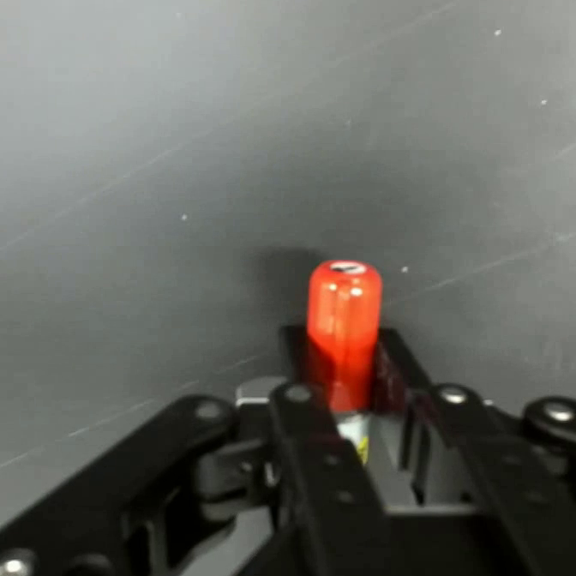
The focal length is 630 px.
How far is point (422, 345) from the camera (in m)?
0.183
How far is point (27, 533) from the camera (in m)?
0.089
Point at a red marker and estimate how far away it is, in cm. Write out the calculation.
Location: (344, 315)
Edge pixels: (307, 334), (377, 339)
Size in the image = sqrt((377 - 307)^2 + (339 - 334)^2) = 70 px
True size ≈ 1.7 cm
Depth = focal length * true size / size in the image = 630 * 1.7 / 70 = 15.3 cm
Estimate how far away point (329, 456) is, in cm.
9.9
